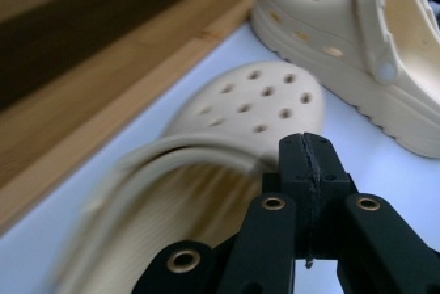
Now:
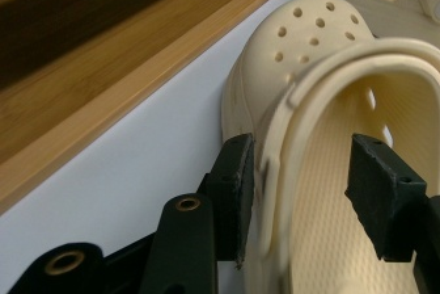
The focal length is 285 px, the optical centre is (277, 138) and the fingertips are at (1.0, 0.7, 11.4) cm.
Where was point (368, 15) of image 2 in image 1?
[315, 66]
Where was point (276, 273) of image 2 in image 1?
out of view
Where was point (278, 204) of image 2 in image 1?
out of view
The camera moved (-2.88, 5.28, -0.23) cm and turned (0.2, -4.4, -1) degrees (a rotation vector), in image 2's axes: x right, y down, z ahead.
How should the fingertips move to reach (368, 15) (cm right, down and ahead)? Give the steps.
In image 1: (315, 66)
Lens distortion: small
With the camera's turn undone = (315, 66) rotated by (-0.2, 4.4, 1) degrees = (339, 67)
Disparity in y = 67 - 15 = 52 px
Pixels from centre = 67 - 138 = -71 px
Depth = (focal length * move down - pixels from centre * move ahead) / disparity = (285 * 5.28 - (-71) * (-0.23)) / 52 = (1504.8 - 16.33) / 52 = 1488.47 / 52 = 28.6 cm
Right of the camera = (x - centre x) * depth / focal length = (368 - 277) * 28.6 / 285 = 9.1 cm
Down from the camera = (y - centre y) * depth / focal length = (15 - 138) * 28.6 / 285 = -12.3 cm
From the fingertips = (right, down, depth) - fingertips = (9.1, -12.3, 28.6) - (1.0, 0.7, 11.4) = (8.1, -13.0, 17.2) cm
If I closed now, would that point be between the fingertips? no
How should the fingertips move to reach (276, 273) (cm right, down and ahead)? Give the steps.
In image 1: out of view, so can't triangulate
Depth: about 9.2 cm
Right of the camera = (x - centre x) * depth / focal length = (276 - 277) * 9.2 / 285 = 0.0 cm
Down from the camera = (y - centre y) * depth / focal length = (273 - 138) * 9.2 / 285 = 4.4 cm
From the fingertips = (right, down, depth) - fingertips = (0.0, 4.4, 9.2) - (1.0, 0.7, 11.4) = (-1.0, 3.7, -2.2) cm
If I closed now, would that point be between the fingertips? no
